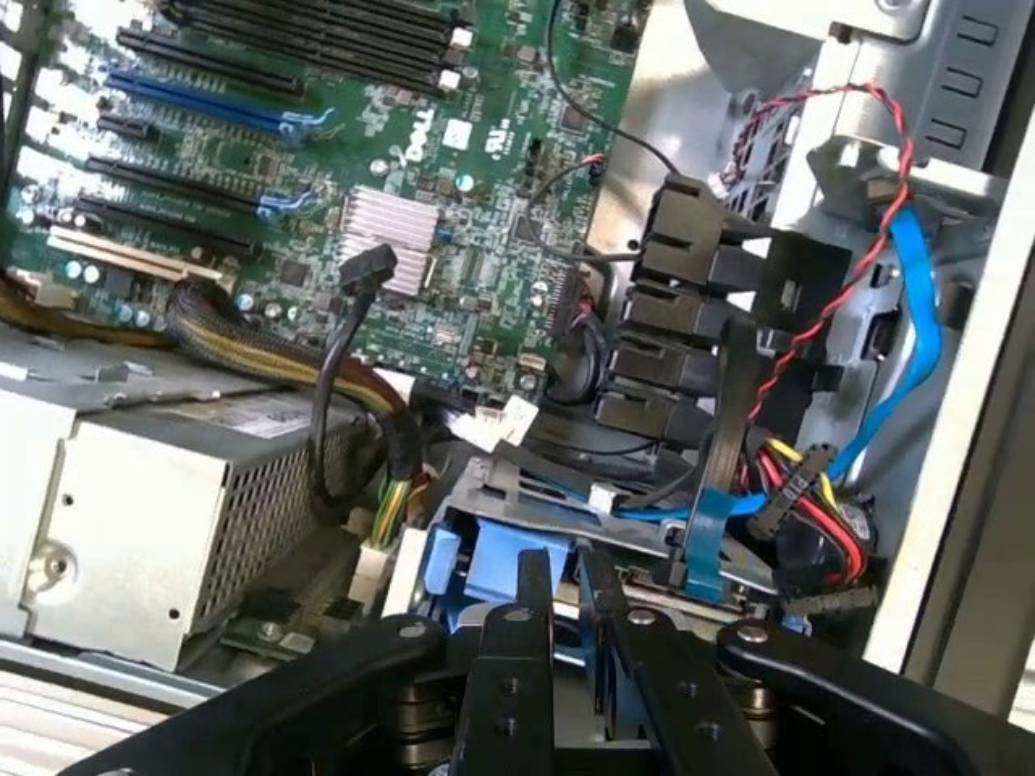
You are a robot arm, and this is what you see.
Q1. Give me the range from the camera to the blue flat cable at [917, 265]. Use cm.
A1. 18.2

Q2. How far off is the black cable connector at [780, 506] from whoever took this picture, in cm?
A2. 14.6

